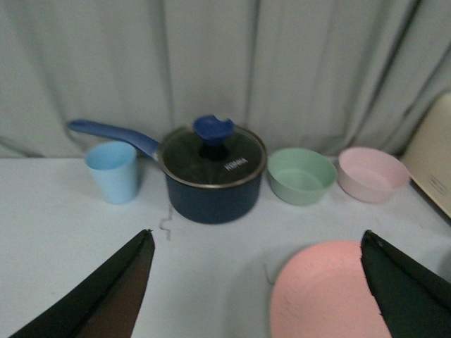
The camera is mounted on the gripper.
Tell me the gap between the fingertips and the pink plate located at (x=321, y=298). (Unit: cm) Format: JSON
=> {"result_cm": 29.9}
